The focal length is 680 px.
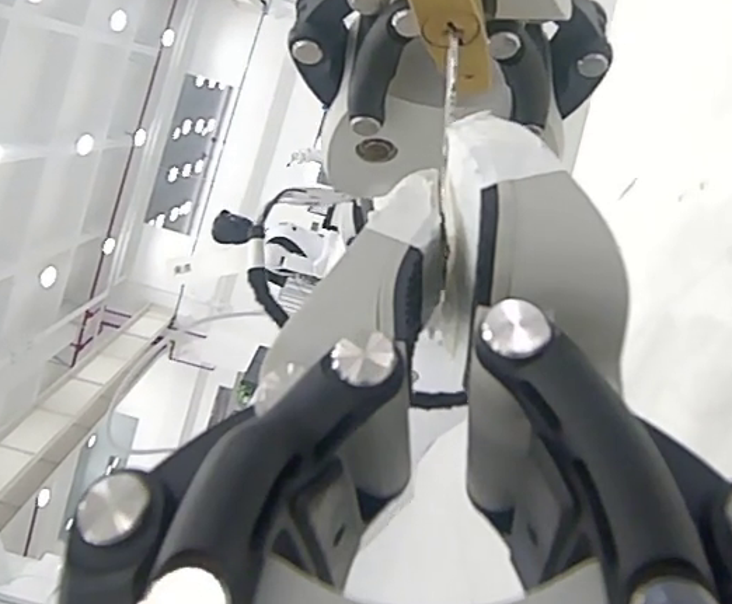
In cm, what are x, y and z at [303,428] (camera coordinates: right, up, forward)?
(-0.7, -1.4, 8.1)

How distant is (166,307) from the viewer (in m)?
6.552

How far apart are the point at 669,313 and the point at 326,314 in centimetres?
32.9

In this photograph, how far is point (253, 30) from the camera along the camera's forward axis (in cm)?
604.7

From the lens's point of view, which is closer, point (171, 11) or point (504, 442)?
point (504, 442)

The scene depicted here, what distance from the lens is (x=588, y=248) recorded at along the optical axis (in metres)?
0.097

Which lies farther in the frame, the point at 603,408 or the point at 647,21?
the point at 647,21

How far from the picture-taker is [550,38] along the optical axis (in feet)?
0.535

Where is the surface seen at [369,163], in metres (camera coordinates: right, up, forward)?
(0.002, 0.041, 0.194)

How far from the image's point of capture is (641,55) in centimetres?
47.0

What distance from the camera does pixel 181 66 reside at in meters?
6.169

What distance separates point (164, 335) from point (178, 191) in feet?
4.397

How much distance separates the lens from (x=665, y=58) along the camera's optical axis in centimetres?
43.1

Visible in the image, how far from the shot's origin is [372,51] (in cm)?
16.0

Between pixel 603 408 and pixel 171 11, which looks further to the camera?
pixel 171 11

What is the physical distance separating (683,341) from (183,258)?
6.405m

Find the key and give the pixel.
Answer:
(452, 86)

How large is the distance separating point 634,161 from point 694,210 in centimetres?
10.2
